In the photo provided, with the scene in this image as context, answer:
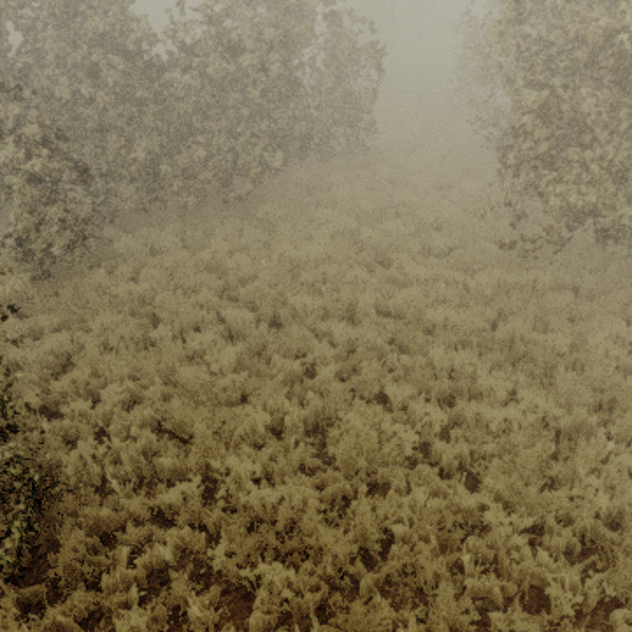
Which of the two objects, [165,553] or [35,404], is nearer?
[165,553]

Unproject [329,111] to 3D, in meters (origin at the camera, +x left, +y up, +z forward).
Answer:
(-0.45, 5.81, 16.77)

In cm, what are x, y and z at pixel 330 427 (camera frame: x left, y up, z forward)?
(-22, -153, 751)

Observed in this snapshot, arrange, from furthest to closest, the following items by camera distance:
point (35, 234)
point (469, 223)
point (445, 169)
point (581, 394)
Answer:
point (445, 169) > point (469, 223) > point (35, 234) > point (581, 394)

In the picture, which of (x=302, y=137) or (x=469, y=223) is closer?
(x=469, y=223)

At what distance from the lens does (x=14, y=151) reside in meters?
9.95

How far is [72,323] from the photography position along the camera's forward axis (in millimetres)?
9862

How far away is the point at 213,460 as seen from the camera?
6247mm

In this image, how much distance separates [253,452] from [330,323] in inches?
118

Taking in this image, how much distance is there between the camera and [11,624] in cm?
495

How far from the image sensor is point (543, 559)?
17.1 ft

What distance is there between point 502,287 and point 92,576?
25.7ft

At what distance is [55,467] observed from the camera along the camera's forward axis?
692 cm

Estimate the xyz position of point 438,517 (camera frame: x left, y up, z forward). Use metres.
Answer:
(-1.26, -2.06, 5.51)

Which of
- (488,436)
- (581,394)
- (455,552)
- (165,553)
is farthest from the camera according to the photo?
(581,394)

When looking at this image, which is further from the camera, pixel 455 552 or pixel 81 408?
pixel 81 408

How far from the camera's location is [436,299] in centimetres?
1010

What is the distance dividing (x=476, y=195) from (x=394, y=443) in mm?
9471

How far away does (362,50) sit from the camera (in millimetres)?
16289

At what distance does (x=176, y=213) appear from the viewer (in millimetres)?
14027

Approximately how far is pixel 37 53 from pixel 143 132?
3.31 m

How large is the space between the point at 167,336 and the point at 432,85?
23.7 meters

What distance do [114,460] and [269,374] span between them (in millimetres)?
2373
